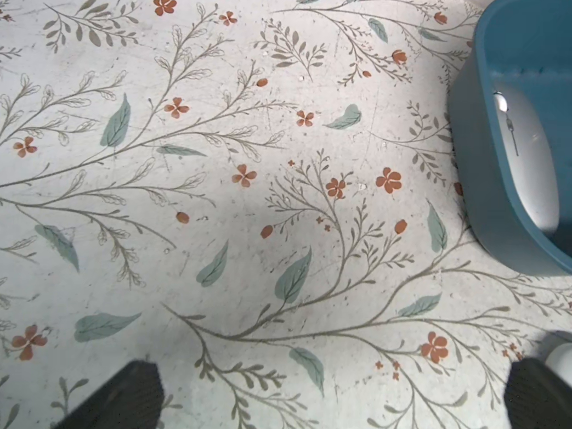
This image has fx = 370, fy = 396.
gripper has to go right for the silver mouse at (528, 151)?
Options: No | Yes
-> Yes
In the approach direction, what's the distance between the fingertips and the silver mouse at (528, 151)?
Options: 80mm | 246mm | 45mm | 140mm
-> 140mm
